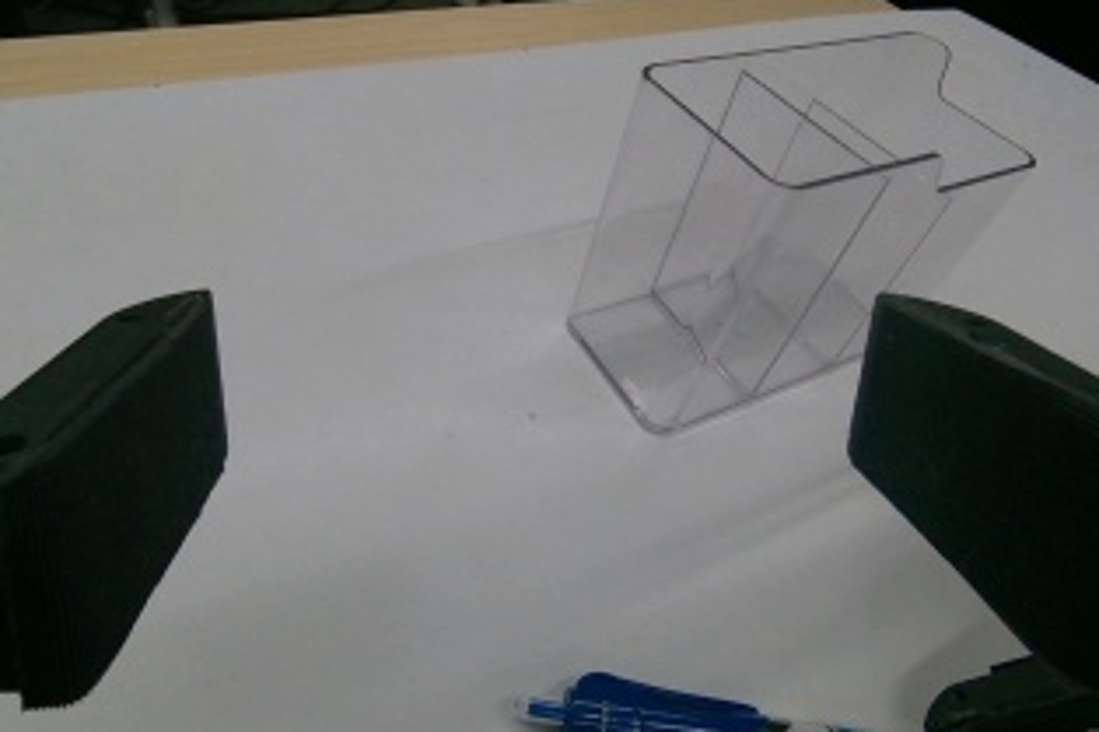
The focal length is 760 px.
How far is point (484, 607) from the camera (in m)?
0.20
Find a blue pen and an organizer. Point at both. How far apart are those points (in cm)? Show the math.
Blue pen: at (610, 709), depth ≈ 18.2 cm
Organizer: at (764, 257), depth ≈ 19.8 cm
Offset across the image ≈ 11.8 cm
Depth offset = 19.8 − 18.2 = 1.6 cm
Total distance = √(offset across the image² + depth offset²) = √(11.8² + 1.6²) = 11.9 cm
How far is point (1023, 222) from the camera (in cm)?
38.4
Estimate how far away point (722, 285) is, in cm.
20.6
